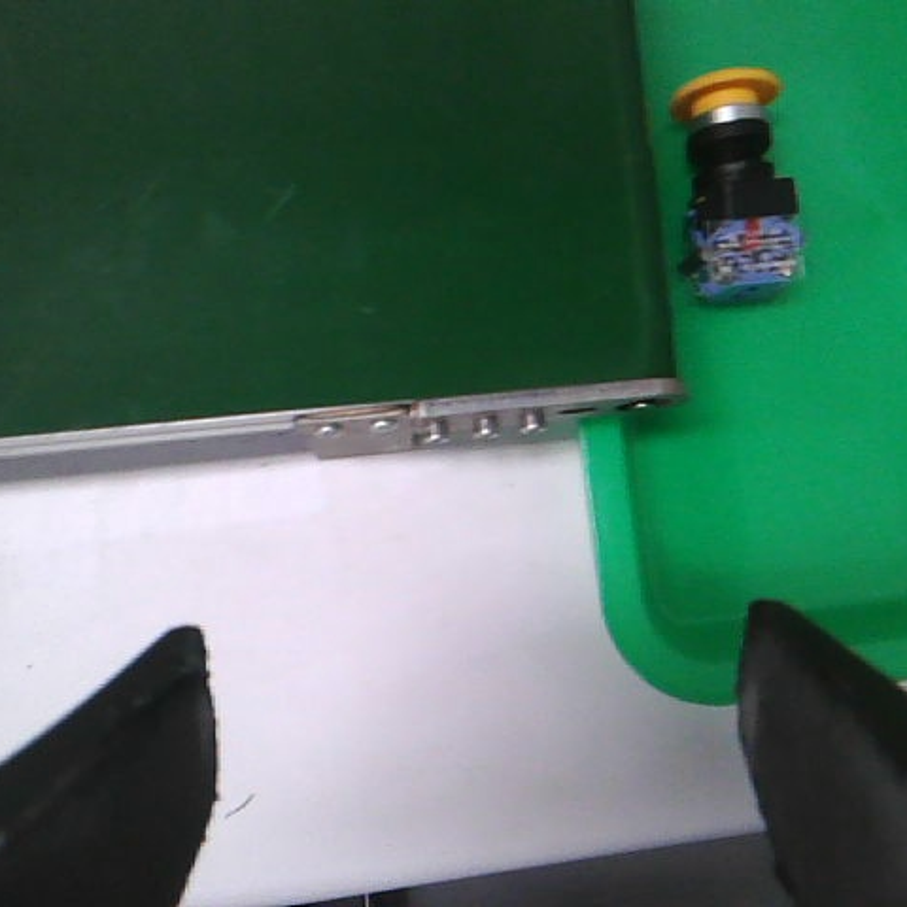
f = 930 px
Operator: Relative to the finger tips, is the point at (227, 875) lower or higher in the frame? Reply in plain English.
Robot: In the frame, the point at (227, 875) appears lower than the finger tips.
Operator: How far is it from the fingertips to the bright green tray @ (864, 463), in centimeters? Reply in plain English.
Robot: Distance from the fingertips to the bright green tray: 26.4 centimetres.
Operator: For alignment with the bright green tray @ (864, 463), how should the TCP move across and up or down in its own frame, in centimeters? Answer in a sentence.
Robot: Move the gripper 13.9 centimetres right and 5.9 centimetres down.
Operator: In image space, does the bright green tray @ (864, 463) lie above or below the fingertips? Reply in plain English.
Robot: In the camera image, the bright green tray @ (864, 463) is above the fingertips.
